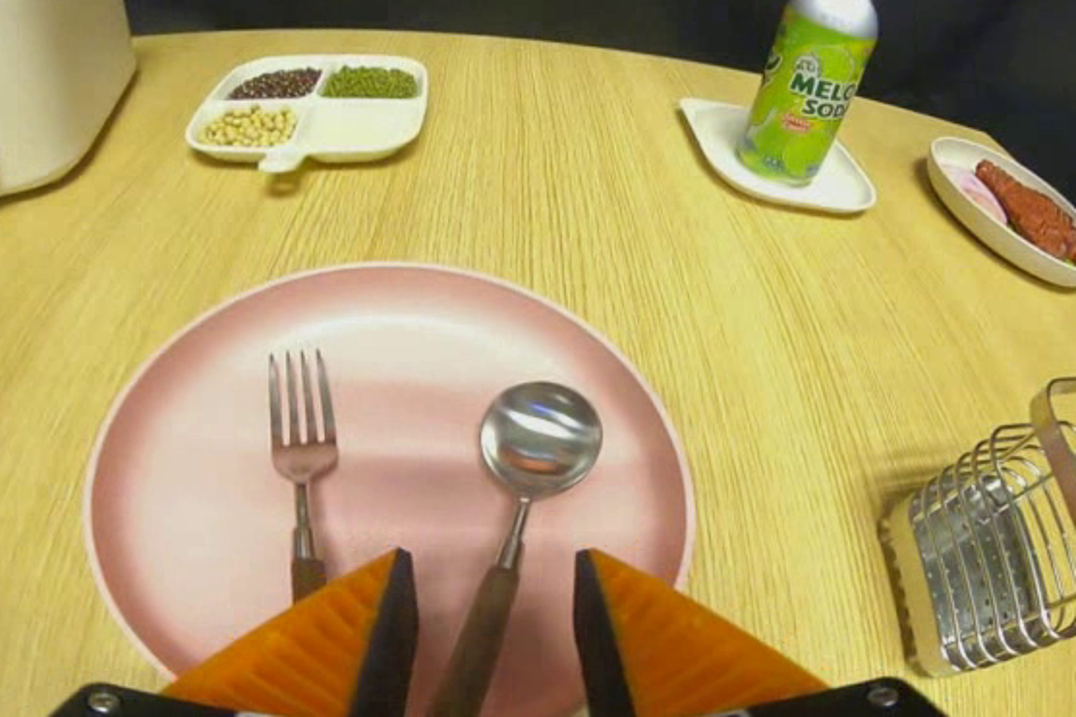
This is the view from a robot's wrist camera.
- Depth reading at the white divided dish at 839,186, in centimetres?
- 38.3 centimeters
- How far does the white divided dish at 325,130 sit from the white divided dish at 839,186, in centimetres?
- 33.9 centimeters
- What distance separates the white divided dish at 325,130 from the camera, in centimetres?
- 35.0 centimeters
